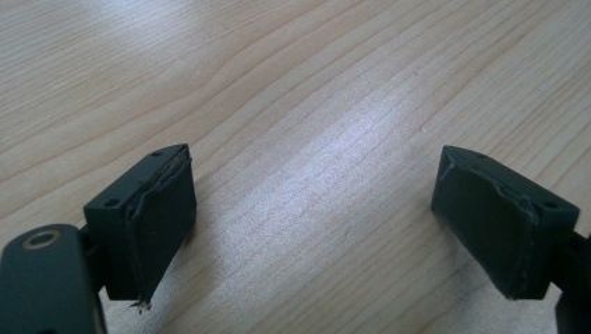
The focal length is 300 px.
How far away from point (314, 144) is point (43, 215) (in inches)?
3.75

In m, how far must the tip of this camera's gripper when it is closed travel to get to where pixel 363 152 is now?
0.017

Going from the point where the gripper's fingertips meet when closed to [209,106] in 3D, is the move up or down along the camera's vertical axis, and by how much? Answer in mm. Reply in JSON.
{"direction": "up", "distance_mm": 26}

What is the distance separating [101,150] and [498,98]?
15.8 cm

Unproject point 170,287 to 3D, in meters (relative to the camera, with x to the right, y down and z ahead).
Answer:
(-0.038, 0.037, 0.092)

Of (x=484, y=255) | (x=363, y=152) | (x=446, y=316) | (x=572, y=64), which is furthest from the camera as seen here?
(x=572, y=64)

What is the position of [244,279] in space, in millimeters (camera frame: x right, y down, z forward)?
(-16, 35, 94)

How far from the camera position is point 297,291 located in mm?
93

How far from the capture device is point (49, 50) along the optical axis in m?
0.129

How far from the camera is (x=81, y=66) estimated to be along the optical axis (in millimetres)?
126

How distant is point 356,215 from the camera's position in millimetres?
103

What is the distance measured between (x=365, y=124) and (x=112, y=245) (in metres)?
0.092

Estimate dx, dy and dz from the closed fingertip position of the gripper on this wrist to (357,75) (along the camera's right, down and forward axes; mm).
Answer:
(16, -41, 16)

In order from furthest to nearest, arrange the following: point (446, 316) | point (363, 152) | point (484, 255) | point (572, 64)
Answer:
point (572, 64) > point (363, 152) > point (446, 316) > point (484, 255)

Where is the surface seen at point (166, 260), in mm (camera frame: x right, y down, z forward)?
(-32, 24, 76)

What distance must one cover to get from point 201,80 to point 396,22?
0.308 feet

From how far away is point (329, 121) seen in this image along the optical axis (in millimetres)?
118

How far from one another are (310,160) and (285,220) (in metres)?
0.024

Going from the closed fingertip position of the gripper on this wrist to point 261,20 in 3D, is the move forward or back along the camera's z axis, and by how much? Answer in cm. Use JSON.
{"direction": "forward", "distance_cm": 2.9}

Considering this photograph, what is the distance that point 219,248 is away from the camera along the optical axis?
9.7 centimetres

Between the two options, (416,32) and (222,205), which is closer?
(222,205)

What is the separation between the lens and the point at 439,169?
0.084 metres

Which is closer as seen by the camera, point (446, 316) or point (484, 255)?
point (484, 255)

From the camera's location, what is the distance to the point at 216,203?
0.339 ft

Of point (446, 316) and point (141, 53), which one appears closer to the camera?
point (446, 316)

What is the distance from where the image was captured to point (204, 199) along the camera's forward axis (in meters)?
0.104
